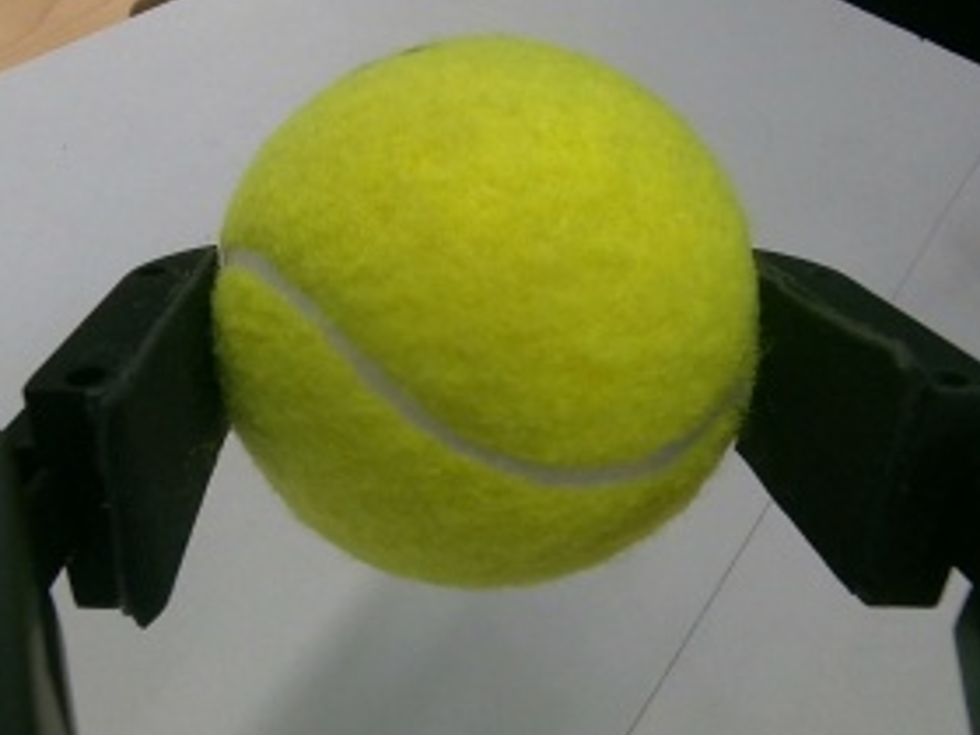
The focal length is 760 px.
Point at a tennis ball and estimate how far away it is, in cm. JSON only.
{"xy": [484, 285], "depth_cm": 7.8}
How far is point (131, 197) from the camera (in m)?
0.254
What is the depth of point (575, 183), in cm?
8.0
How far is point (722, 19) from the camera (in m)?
0.370
